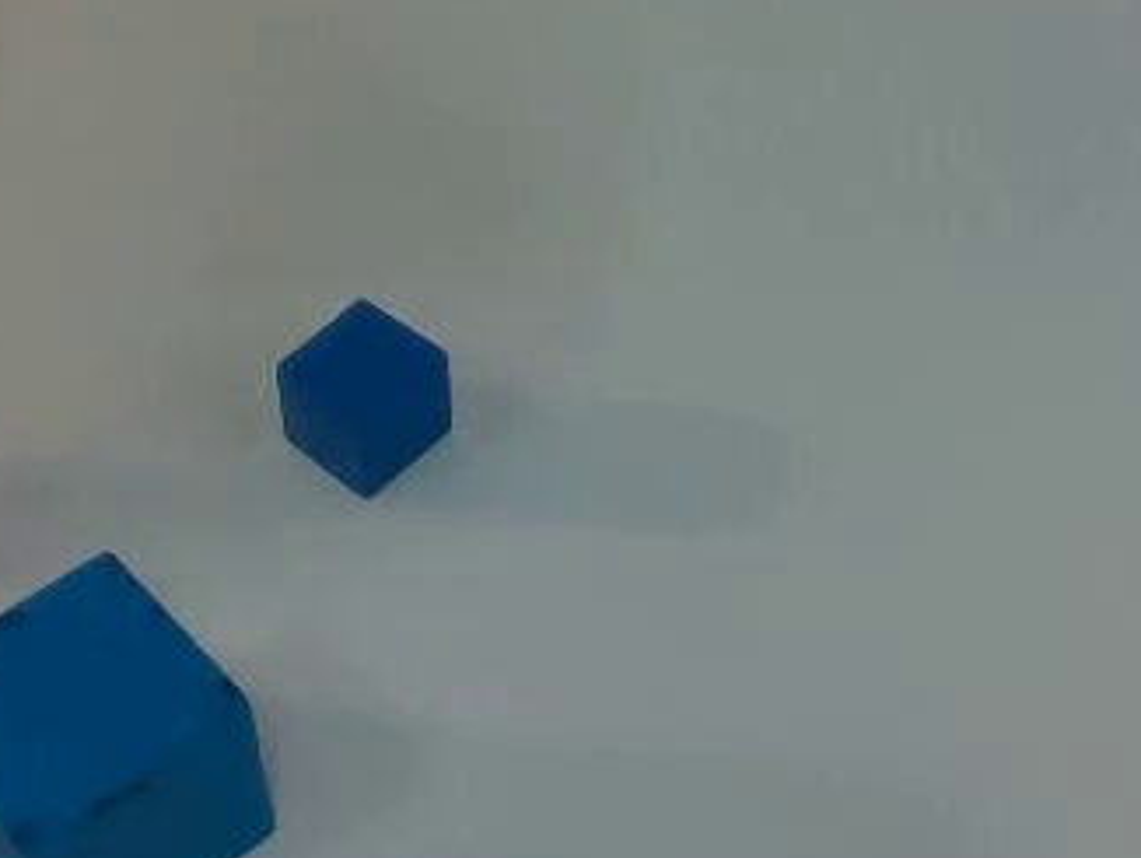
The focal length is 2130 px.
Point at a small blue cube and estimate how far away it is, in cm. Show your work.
Position in the image: (365, 379)
Edges: (302, 450), (427, 343)
Apparent span = √((427 - 302)² + (450 - 343)²) = 165 px
Actual span ≈ 4.0 cm
Distance from the camera = focal length · actual span / apparent span = 2130 · 4.0 / 165 = 51.6 cm
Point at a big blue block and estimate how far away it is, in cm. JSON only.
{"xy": [85, 747], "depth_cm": 39.5}
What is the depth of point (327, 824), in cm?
44.1
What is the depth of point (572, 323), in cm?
53.5
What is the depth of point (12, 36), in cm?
60.5
